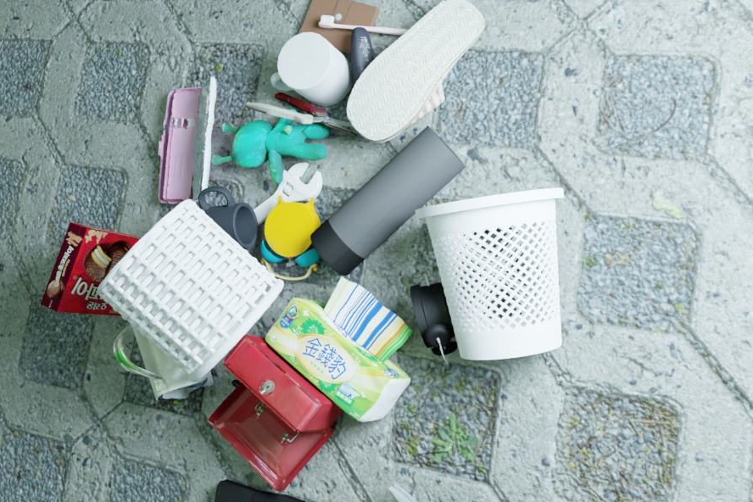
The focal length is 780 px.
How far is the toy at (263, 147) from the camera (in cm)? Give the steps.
Edge pixels: (222, 131), (326, 147)
Real size parallel to the image plane ≈ 16.5 cm
Size in pixels = √((326 − 222)² + (147 − 131)²) = 105 px
Depth = focal length × real size ÷ size in pixels = 780 × 16.5 ÷ 105 = 122.6 cm
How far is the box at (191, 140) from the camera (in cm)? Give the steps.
Edge pixels: (190, 88), (181, 201)
Real size parallel to the image plane ≈ 19.0 cm
Size in pixels = √((190 − 181)² + (201 − 88)²) = 113 px
Depth = focal length × real size ÷ size in pixels = 780 × 19.0 ÷ 113 = 131.2 cm
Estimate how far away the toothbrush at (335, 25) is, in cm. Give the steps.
Edge pixels: (318, 21), (406, 30)
Real size parallel to the image plane ≈ 13.9 cm
Size in pixels = √((406 − 318)² + (30 − 21)²) = 88 px
Depth = focal length × real size ÷ size in pixels = 780 × 13.9 ÷ 88 = 123.2 cm
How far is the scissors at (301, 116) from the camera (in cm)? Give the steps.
Edge pixels: (247, 102), (356, 134)
Real size parallel to the image plane ≈ 17.8 cm
Size in pixels = √((356 − 247)² + (134 − 102)²) = 114 px
Depth = focal length × real size ÷ size in pixels = 780 × 17.8 ÷ 114 = 121.8 cm
